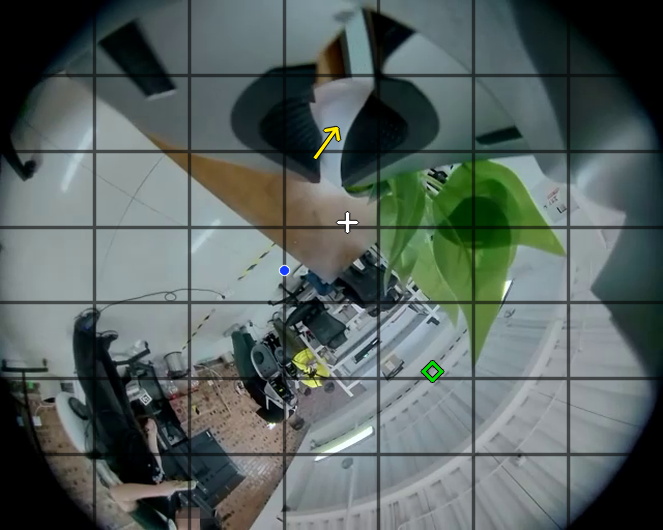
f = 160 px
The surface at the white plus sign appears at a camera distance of 0.412m.
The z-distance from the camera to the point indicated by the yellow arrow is 0.172m.
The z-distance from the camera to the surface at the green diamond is 2.316m.
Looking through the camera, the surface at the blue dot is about 1.917m away.
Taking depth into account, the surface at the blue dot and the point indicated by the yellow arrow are 1.859m apart.
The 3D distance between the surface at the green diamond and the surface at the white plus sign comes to 3.387m.
